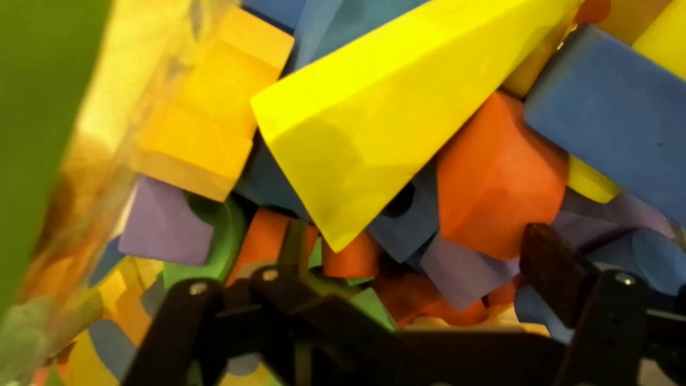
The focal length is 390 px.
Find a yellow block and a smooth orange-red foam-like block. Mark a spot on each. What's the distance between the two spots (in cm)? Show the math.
Yellow block: pixel (360, 116), depth ≈ 13.8 cm
Smooth orange-red foam-like block: pixel (504, 168), depth ≈ 14.4 cm
Gap across the image ≈ 5.6 cm
Depth gap = 14.4 - 13.8 = 0.6 cm
Straight-line distance = √(gap across the image² + depth gap²) = √(5.6² + 0.6²) = 5.6 cm
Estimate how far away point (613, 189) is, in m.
0.156
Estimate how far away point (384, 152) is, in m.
0.153
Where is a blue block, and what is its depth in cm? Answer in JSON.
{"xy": [606, 99], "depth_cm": 13.0}
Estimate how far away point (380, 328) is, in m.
0.087
